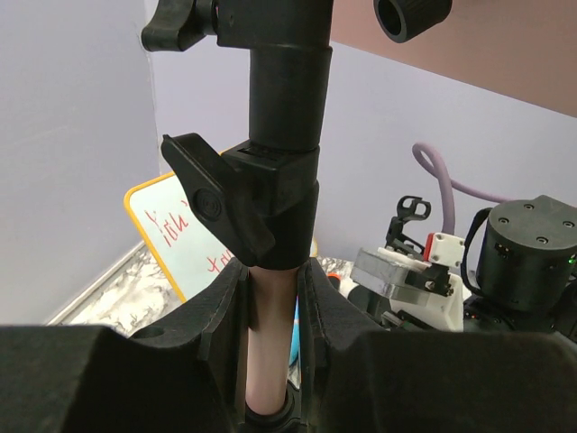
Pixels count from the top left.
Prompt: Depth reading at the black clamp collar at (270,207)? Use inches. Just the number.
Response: 3.7

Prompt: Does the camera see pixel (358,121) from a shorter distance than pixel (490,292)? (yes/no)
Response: No.

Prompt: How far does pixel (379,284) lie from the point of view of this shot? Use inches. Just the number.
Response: 8.7

